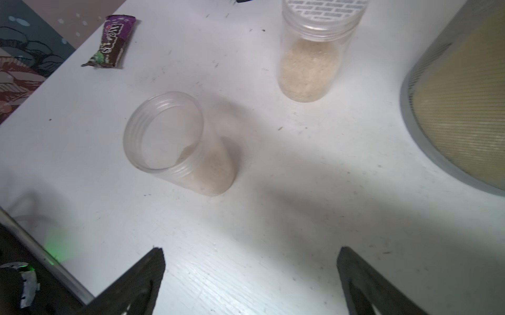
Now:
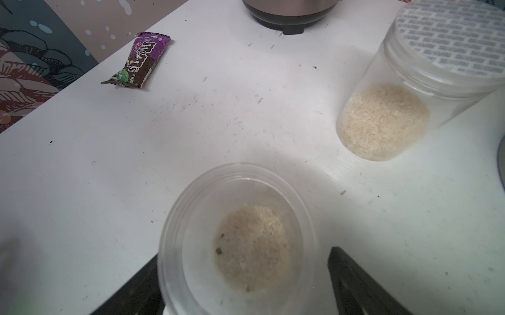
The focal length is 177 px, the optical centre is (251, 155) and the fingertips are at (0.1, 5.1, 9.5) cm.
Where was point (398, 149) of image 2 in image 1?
[316, 88]
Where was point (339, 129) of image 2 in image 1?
[278, 80]
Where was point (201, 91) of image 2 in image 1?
[167, 63]
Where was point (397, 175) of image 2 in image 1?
[323, 111]
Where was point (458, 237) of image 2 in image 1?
[361, 149]
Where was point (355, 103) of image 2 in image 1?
[287, 56]
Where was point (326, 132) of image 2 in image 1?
[269, 85]
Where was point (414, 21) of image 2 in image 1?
out of view
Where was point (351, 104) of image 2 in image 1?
[284, 58]
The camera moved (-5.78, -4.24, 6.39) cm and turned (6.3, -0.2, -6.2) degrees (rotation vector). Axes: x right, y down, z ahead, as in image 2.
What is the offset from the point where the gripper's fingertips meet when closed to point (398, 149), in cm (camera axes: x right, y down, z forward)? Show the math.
In image 1: (316, 88)
Lens distortion: small
Without the rotation = (316, 88) rotated by (-6.3, 0.2, 6.2) degrees = (320, 116)
Shift in x = 320 − 398 = -78 px
Pixels from centre = 320 − 251 = 69 px
Depth = (focal length × move right − pixels from centre × move ahead) ÷ shift = (177 × (-5.78) − 69 × 6.39) ÷ (-78) = (-1023.06 − 440.91) ÷ (-78) = -1463.97 ÷ (-78) = 18.8 cm
Right of the camera = (x − centre x) × depth ÷ focal length = (398 − 251) × 18.8 ÷ 177 = 15.6 cm
Down from the camera = (y − centre y) × depth ÷ focal length = (149 − 155) × 18.8 ÷ 177 = -0.6 cm
From the fingertips = (right, down, depth) − fingertips = (15.6, -0.6, 18.8) − (0.1, 5.1, 9.5) = (15.5, -5.7, 9.3) cm
Between the fingers? no
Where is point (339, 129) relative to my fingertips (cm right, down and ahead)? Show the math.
In image 1: (278, 80)
Lens distortion: small
Without the rotation = (278, 80) rotated by (-6.3, 0.2, 6.2) degrees = (284, 105)
Shift in x = 284 − 339 = -55 px
Pixels from centre = 284 − 251 = 33 px
Depth = (focal length × move right − pixels from centre × move ahead) ÷ shift = (177 × (-5.78) − 33 × 6.39) ÷ (-55) = (-1023.06 − 210.87) ÷ (-55) = -1233.93 ÷ (-55) = 22.4 cm
Right of the camera ≈ 11.2 cm
Down from the camera ≈ -3.0 cm
From the fingertips = (right, down, depth) − fingertips = (11.2, -3.0, 22.4) − (0.1, 5.1, 9.5) = (11.1, -8.1, 12.9) cm
Between the fingers? no
